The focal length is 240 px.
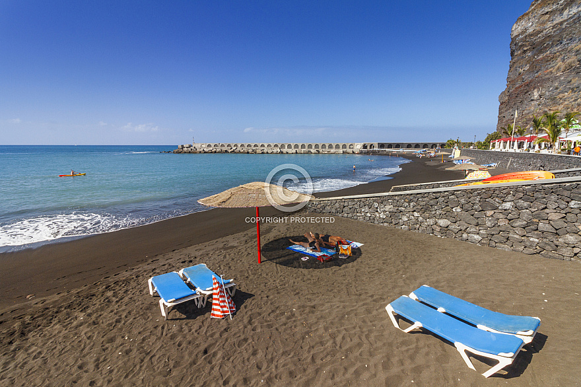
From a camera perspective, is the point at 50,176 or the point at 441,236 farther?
the point at 50,176

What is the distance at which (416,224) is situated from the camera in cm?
901

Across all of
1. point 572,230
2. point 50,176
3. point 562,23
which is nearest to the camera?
point 572,230

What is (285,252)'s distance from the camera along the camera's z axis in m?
7.85

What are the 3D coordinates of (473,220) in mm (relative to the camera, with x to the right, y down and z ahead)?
(5694, 831, 7523)

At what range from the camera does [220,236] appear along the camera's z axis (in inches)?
423

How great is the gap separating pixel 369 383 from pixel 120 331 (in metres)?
4.35

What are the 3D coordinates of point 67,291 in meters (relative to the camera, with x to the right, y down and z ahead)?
(-6.03, 2.65, 6.55)

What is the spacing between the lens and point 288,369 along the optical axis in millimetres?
3514

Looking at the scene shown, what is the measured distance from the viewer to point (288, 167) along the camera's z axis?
7613mm

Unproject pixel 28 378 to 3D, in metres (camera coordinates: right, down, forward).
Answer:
(-3.92, 2.76, 3.62)

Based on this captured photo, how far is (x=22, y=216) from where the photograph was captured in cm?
1524

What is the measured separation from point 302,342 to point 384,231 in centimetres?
655

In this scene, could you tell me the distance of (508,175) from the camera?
9.87 m

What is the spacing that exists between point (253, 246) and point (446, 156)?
79860 millimetres

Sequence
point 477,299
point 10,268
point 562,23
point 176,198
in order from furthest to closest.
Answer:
point 562,23 → point 176,198 → point 10,268 → point 477,299

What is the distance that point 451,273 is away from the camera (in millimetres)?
5926

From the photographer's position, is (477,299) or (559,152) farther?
(559,152)

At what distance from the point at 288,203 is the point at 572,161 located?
19727 millimetres

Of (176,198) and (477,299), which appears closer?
(477,299)

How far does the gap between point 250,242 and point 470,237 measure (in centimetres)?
732

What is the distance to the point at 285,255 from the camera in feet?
25.1

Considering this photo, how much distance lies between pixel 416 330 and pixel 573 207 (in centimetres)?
550
